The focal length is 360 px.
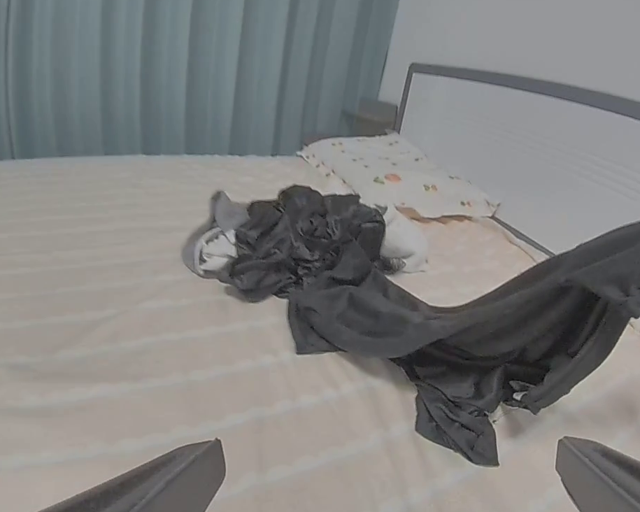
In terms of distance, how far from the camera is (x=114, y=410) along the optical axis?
35.9cm

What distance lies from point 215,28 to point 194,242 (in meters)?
1.235

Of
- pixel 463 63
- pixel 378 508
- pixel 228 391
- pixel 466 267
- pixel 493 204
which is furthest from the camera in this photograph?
pixel 463 63

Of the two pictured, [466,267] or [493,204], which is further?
[493,204]

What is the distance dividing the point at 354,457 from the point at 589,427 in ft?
1.055

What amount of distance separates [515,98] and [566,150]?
0.826ft

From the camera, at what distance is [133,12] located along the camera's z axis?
4.169 ft

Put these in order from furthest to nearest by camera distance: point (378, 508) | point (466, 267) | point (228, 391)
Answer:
point (466, 267) → point (228, 391) → point (378, 508)

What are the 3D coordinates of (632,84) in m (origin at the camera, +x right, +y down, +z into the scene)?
(0.679, -0.399, 0.578)

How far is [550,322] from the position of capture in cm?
30.0

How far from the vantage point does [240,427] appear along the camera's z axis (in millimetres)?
365

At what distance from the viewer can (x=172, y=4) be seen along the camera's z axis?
1.302 meters

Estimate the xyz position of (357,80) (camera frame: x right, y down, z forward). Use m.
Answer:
(0.167, -0.896, 1.751)

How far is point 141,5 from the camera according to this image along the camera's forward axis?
126.7cm

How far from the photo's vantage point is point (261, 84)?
5.198ft

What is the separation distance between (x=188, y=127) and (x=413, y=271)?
4.315 ft

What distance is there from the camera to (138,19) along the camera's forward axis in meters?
1.291

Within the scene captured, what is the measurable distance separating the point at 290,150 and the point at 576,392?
5.499 feet

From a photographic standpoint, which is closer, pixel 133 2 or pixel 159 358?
pixel 159 358

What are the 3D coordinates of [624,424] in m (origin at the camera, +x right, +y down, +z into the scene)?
(0.420, 0.240, 0.366)

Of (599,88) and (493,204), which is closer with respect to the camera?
(599,88)

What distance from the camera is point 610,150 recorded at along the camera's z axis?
64.7 cm

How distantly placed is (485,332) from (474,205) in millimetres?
753
